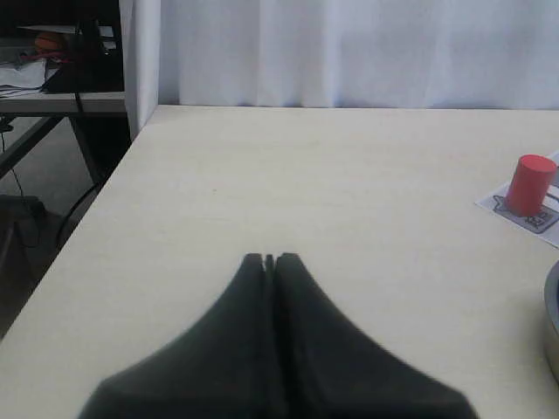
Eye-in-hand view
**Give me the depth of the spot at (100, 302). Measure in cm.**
36.3

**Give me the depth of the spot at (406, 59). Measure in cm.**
63.6

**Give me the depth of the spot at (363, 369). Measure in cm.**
6.4

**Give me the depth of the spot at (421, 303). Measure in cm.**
34.8

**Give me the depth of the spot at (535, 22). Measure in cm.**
59.9

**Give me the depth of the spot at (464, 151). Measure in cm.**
55.6

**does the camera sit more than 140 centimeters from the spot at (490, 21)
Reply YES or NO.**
NO

